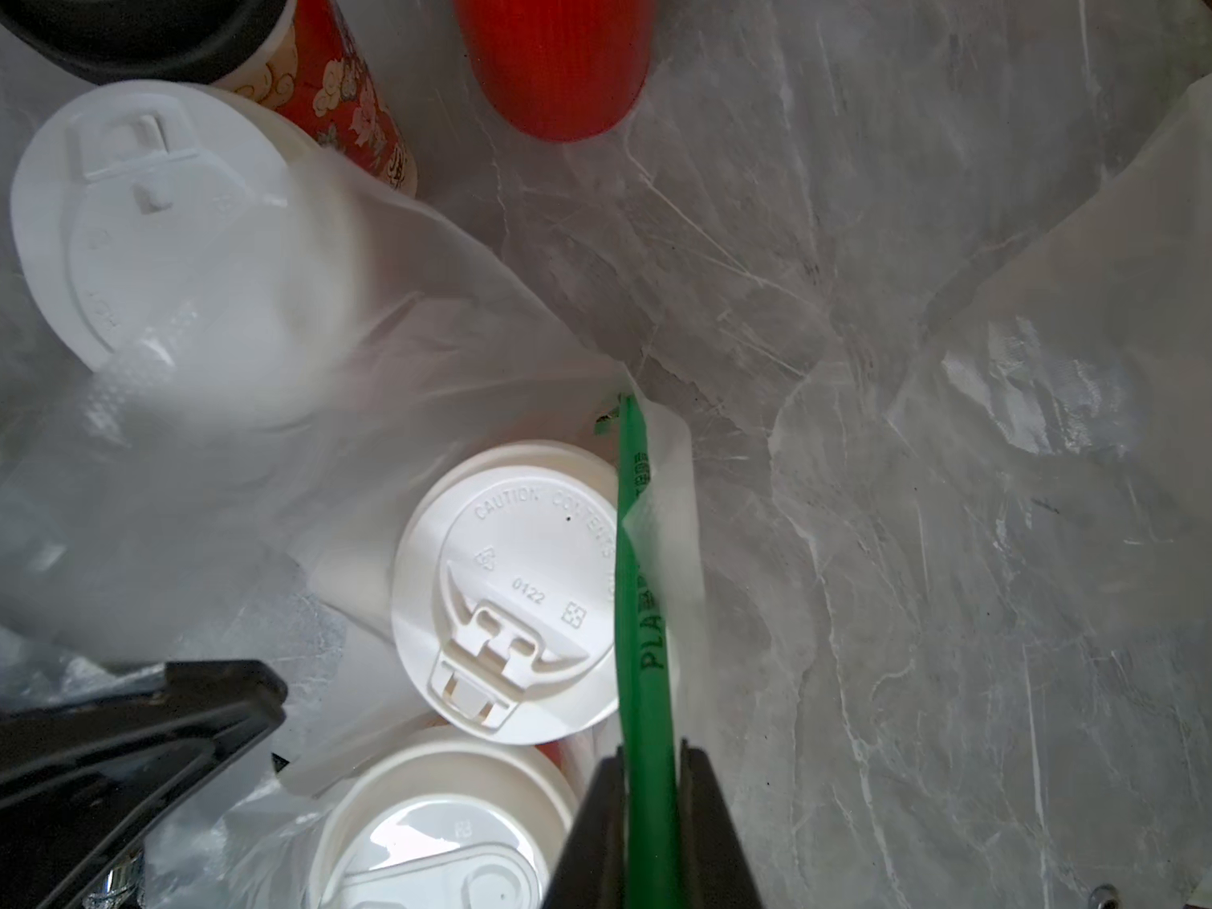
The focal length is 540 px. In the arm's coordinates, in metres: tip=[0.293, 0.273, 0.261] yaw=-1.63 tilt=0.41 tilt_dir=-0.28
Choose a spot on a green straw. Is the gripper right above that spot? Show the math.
Green straw: at (652, 888)
Going straight down, the gripper lands at: (639, 789)
Error right in the picture ≈ 0.000 m
Error up in the picture ≈ 0.002 m
Picture right, in the arm's axes = (cos(yaw), sin(yaw)) = (cos(-1.63), sin(-1.63)) = (-0.059, -0.998)
Picture up, in the arm's axes = (-sin(yaw), cos(yaw)) = (0.998, -0.059)
Move = error right · picture right + error up · picture up = 0.000 · (-0.059, -0.998) + 0.002 · (0.998, -0.059) = (0.002, 0.000) m
Goal = tip + move = (0.293, 0.273) + (0.002, 0.000) = (0.295, 0.273) m
Length of the move = √(0.002² + 0.000²) = 0.002 m
Lined up (within 0.02 m)? 0.002 < 0.02, so yes
